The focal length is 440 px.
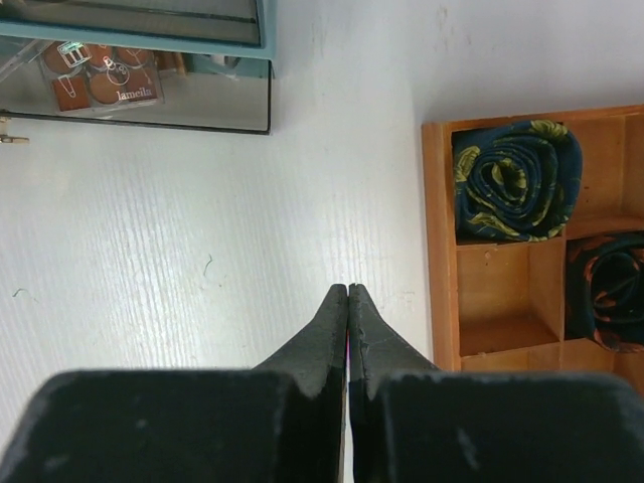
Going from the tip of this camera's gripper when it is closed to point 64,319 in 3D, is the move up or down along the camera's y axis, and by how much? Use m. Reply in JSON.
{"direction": "down", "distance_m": 0.041}

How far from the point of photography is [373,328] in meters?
0.10

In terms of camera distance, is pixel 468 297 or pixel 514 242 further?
pixel 468 297

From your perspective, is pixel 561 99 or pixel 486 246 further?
pixel 561 99

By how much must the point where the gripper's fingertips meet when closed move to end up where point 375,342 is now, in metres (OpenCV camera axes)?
(0.003, 0.004, -0.058)

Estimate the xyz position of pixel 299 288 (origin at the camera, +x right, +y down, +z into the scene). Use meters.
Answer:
(-0.017, 0.037, 0.344)

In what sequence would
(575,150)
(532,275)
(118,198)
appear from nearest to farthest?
(575,150), (118,198), (532,275)

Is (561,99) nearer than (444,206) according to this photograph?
No

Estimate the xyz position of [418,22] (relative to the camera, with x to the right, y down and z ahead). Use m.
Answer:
(0.069, -0.157, 0.307)

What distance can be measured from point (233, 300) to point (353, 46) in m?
0.21

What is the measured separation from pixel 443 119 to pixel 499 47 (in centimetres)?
6.7

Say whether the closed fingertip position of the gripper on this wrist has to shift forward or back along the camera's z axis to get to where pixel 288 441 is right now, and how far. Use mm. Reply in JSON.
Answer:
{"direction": "back", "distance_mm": 111}

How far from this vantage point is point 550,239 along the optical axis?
31.0 cm

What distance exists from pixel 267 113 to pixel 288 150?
0.097ft

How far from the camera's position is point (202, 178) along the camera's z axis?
320mm

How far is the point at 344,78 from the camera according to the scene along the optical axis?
312mm

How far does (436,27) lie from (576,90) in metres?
0.12

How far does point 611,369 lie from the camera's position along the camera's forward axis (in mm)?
376

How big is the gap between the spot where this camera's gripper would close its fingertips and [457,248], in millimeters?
170

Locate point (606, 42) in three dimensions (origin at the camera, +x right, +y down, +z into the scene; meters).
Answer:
(0.220, -0.154, 0.319)

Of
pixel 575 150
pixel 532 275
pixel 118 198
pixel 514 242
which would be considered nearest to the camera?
pixel 575 150

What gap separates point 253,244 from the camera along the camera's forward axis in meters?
0.33

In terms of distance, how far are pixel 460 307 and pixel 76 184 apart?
303 millimetres

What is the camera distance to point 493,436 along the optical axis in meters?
0.03

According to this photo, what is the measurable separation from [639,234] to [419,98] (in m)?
0.19

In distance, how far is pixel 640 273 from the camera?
306 millimetres

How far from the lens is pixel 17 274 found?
0.33 metres
